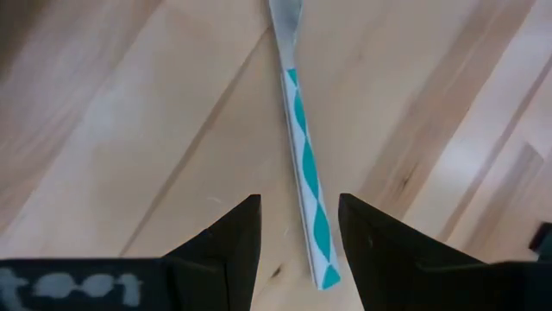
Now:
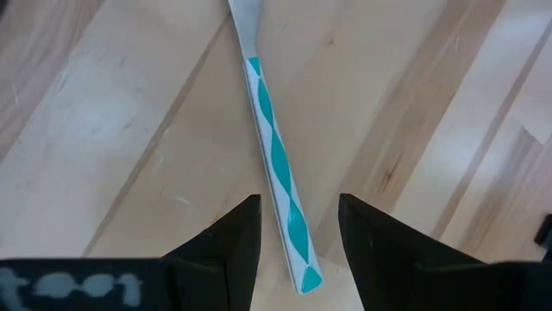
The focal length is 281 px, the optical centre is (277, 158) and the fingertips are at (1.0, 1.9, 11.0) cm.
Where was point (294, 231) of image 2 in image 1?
[318, 232]
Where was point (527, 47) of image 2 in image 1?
[539, 64]
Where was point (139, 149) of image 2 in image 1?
[180, 151]
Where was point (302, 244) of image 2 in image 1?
[324, 244]
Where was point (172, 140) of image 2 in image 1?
[211, 143]
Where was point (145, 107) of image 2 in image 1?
[184, 111]
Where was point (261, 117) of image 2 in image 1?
[296, 125]
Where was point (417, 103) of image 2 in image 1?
[435, 115]
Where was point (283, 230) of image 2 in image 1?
[308, 231]
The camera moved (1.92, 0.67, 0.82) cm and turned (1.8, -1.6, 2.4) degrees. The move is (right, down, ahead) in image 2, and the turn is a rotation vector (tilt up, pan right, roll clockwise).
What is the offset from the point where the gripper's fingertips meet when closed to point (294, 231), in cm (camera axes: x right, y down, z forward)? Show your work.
In image 1: (318, 232)
Lens distortion: small
With the camera's turn undone = (318, 232) rotated by (-1.8, 1.6, -2.4) degrees = (330, 240)
Parallax in x = 330 - 294 = 36 px
Pixels from centre = 330 - 277 = 53 px
Depth = (focal length * move right - pixels from centre * move ahead) / parallax = (281 * 1.92 - 53 * 0.82) / 36 = (539.52 - 43.46) / 36 = 496.06 / 36 = 13.8 cm
Right of the camera = (x - centre x) * depth / focal length = (294 - 277) * 13.8 / 281 = 0.8 cm
Down from the camera = (y - centre y) * depth / focal length = (231 - 158) * 13.8 / 281 = 3.6 cm
Offset = (right, down, depth) - fingertips = (0.8, 3.6, 13.8) - (1.0, 1.9, 11.0) = (-0.2, 1.7, 2.8) cm
Would the fingertips close on that exact spot? no
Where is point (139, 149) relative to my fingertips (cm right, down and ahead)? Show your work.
In image 1: (180, 151)
Lens distortion: small
With the camera's turn undone = (180, 151) rotated by (-1.8, 1.6, -2.4) degrees = (189, 164)
Parallax in x = 189 - 139 = 50 px
Pixels from centre = 189 - 277 = -88 px
Depth = (focal length * move right - pixels from centre * move ahead) / parallax = (281 * 1.92 - (-88) * 0.82) / 50 = (539.52 - (-72.16)) / 50 = 611.68 / 50 = 12.2 cm
Right of the camera = (x - centre x) * depth / focal length = (139 - 277) * 12.2 / 281 = -6.0 cm
Down from the camera = (y - centre y) * depth / focal length = (149 - 158) * 12.2 / 281 = -0.4 cm
Offset = (right, down, depth) - fingertips = (-6.0, -0.4, 12.2) - (1.0, 1.9, 11.0) = (-7.0, -2.3, 1.2) cm
Would the fingertips close on that exact spot? no
